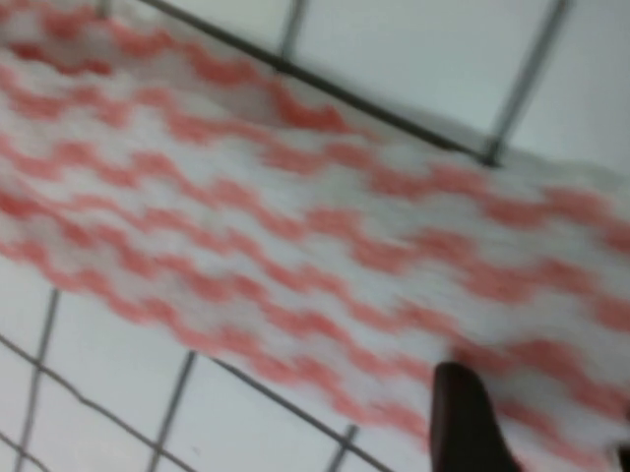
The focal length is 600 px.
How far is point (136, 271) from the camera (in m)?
0.153
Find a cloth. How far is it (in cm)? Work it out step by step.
Pixel: (336, 260)
Edge pixels: (262, 377), (346, 121)
Apparent size = √((346 - 262)² + (377 - 121)²) = 269 px
Real size ≈ 6.2 cm
Depth = focal length × real size / apparent size = 600 × 6.2 / 269 = 13.8 cm
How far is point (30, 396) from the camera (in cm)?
19.1
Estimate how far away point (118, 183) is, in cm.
14.4
